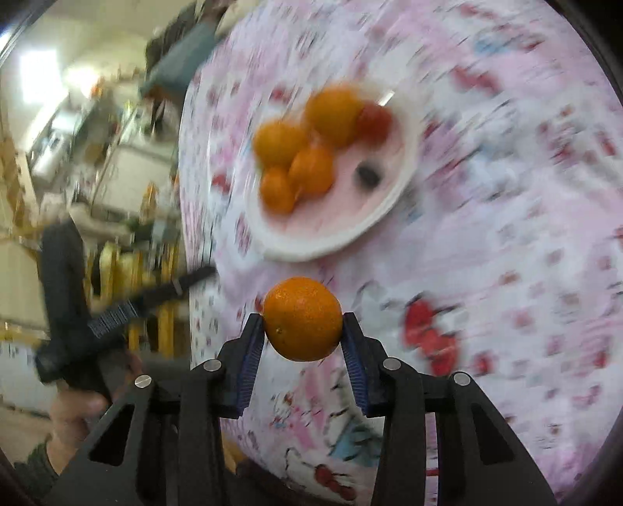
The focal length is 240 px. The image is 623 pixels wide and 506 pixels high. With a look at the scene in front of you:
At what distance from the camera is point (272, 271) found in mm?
241

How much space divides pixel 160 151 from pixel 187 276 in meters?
2.74

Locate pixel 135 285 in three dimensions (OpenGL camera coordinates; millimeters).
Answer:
(-1128, -176, -1341)

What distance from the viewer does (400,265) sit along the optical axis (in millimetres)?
159

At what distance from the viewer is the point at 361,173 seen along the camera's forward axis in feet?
0.61

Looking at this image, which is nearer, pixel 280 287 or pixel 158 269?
pixel 280 287

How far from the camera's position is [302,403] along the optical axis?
0.576ft

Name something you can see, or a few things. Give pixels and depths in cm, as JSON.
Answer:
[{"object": "plate", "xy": [405, 183], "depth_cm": 14.4}]

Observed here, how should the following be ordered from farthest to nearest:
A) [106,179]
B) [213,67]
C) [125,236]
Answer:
[106,179] > [125,236] > [213,67]

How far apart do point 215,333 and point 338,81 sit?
34.3 cm

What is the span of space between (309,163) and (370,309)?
133 millimetres

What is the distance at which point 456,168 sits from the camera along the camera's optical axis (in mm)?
134

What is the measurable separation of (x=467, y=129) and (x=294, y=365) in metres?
0.24

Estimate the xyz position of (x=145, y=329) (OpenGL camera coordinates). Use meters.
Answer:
(-1.225, -0.550, -1.532)

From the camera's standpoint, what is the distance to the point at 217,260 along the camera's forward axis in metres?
0.28

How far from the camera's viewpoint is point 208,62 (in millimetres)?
379

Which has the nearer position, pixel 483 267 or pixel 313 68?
pixel 483 267

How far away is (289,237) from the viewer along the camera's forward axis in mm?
223
